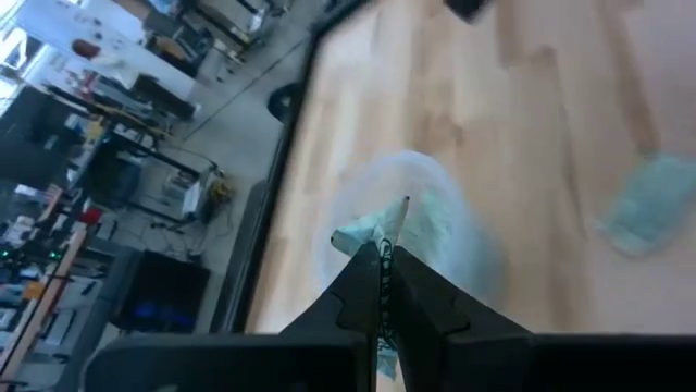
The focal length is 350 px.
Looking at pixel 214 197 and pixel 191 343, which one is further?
pixel 214 197

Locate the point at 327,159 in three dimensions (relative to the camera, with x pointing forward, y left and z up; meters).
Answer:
(0.446, 0.029, 0.050)

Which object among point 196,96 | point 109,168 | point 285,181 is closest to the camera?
point 285,181

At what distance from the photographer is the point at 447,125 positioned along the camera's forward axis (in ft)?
1.054

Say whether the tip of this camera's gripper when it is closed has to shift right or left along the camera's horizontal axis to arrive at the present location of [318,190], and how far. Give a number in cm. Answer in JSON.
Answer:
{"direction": "left", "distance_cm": 5.1}

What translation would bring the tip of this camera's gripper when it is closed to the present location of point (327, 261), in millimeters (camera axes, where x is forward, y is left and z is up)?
(243, 33, -43)

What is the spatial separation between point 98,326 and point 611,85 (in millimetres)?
3138

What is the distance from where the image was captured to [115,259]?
98.48 inches

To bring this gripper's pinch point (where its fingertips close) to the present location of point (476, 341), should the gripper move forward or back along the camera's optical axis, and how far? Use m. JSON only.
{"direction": "back", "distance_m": 0.062}

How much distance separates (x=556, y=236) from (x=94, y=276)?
3.689m

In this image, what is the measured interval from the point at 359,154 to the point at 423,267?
321 millimetres

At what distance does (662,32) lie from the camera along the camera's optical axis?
221mm

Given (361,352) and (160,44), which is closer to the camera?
(361,352)

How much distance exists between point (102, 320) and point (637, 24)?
2883mm

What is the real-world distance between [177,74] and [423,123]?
189.08 inches

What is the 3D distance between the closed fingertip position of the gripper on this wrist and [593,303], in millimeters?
148

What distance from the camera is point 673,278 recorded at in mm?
169

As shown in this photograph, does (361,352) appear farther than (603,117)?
No

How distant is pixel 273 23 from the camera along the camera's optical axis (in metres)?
3.940

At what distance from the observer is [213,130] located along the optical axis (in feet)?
13.094

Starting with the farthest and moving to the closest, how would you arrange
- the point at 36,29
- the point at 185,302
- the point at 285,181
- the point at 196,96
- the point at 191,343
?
the point at 196,96
the point at 36,29
the point at 185,302
the point at 285,181
the point at 191,343

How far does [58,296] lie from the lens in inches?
85.49

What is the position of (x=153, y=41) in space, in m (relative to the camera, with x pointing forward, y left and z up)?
(4.193, 2.370, 1.889)

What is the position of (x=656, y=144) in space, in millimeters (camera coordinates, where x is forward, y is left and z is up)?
(197, -173, 31)

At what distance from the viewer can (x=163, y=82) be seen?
422.7 cm

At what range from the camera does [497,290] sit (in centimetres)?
22.6

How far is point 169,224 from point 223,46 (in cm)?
218.1
